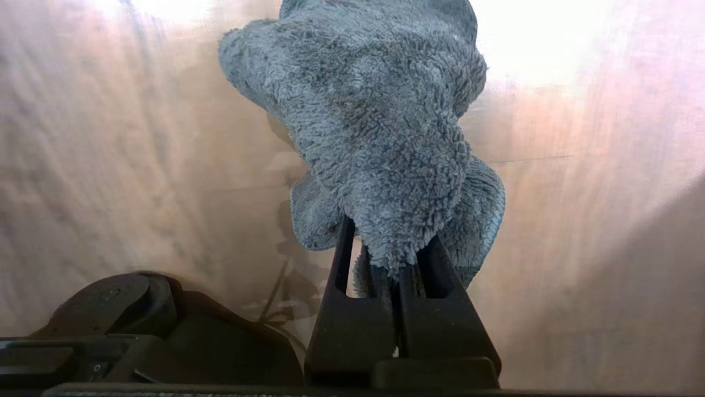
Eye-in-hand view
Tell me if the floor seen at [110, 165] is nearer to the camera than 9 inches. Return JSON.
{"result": false}
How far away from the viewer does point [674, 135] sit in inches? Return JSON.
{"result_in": 17.3}
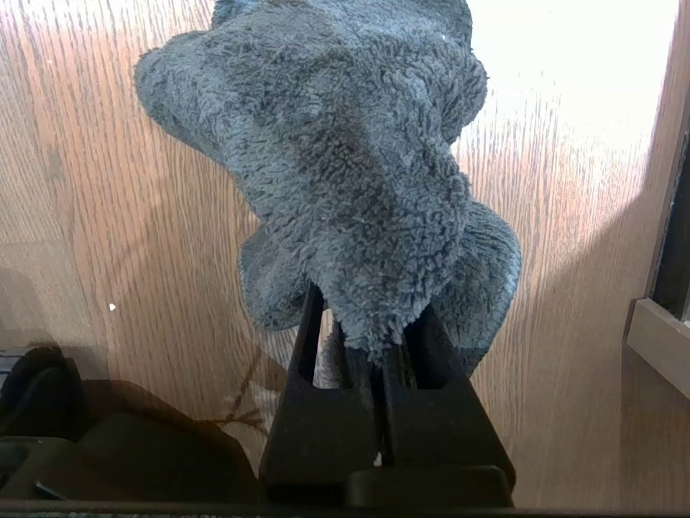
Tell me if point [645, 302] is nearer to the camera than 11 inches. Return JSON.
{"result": false}
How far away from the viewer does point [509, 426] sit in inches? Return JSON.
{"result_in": 21.7}
